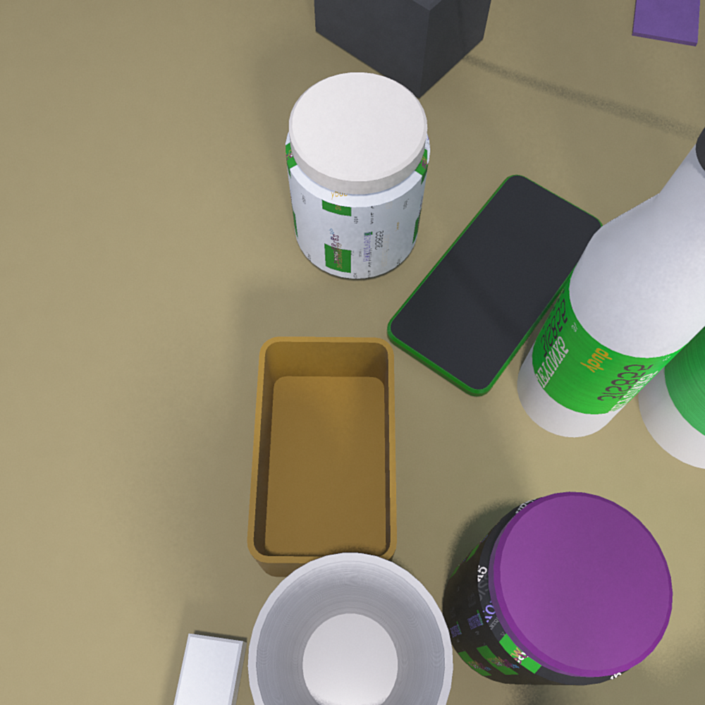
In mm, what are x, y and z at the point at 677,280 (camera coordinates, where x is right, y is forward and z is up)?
(124, 281, 28)

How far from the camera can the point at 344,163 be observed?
381 mm

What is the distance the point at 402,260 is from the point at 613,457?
17.4 cm

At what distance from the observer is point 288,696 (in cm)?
31.8

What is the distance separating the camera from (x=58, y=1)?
57.1cm

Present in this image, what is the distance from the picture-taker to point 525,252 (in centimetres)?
46.9

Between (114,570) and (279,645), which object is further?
(114,570)

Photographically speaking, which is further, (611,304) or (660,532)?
(660,532)

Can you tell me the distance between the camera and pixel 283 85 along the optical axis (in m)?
0.536

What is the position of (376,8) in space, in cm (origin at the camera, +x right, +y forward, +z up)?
(1.6, 49.2, 23.1)

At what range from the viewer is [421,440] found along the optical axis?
426mm

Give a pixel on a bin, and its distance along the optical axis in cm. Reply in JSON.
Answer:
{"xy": [323, 452], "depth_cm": 42.0}

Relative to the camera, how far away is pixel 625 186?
50.0 cm

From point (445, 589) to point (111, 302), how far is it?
0.266 meters

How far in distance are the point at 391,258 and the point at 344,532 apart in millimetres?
167

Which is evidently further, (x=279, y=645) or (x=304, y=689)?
(x=304, y=689)

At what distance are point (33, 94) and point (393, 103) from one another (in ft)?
0.957

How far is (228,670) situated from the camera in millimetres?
359
